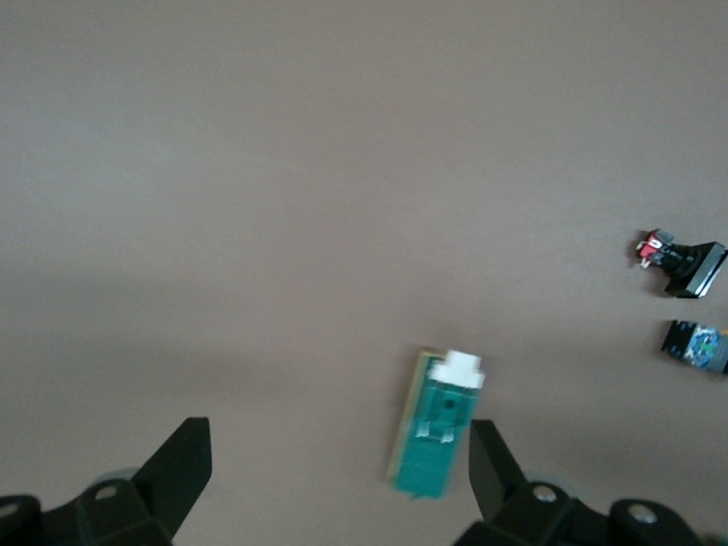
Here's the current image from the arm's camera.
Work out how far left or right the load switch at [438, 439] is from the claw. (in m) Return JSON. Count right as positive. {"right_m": 0.069}
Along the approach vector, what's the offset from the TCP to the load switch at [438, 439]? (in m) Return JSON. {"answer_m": 0.195}
